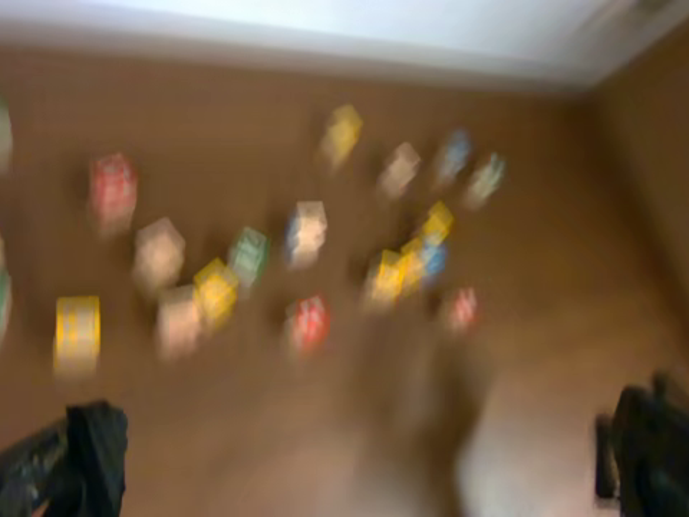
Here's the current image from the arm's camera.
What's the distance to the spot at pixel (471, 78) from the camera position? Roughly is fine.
Close to 80 centimeters.
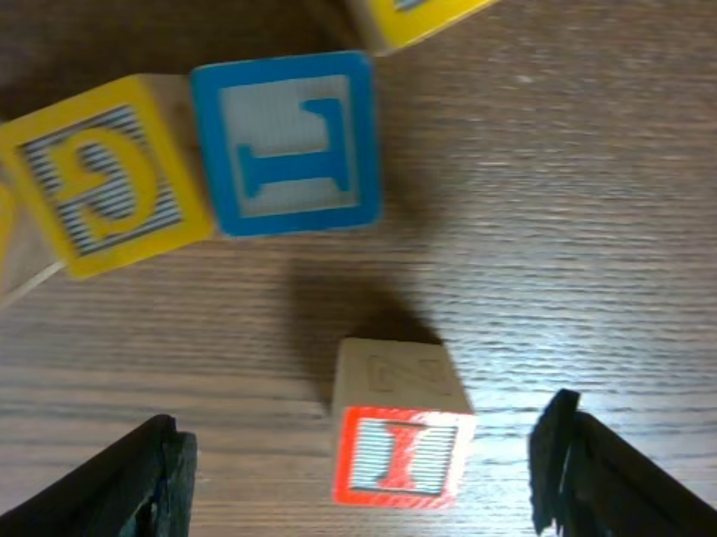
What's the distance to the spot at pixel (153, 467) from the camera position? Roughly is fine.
Close to 8 centimeters.
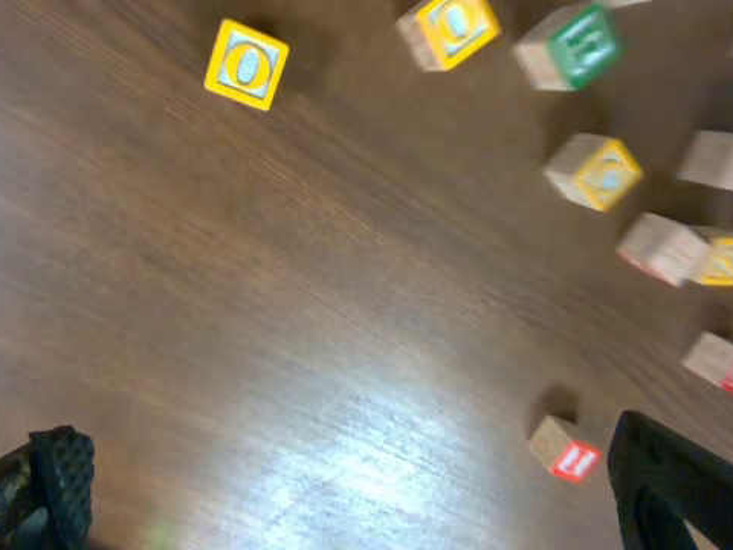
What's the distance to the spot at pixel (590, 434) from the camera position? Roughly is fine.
Close to 39 centimeters.
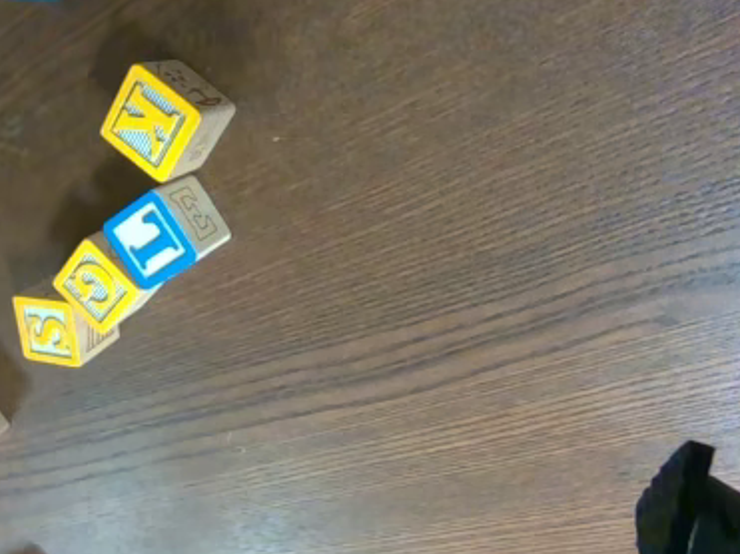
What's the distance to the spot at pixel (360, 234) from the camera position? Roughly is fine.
Close to 24 centimeters.
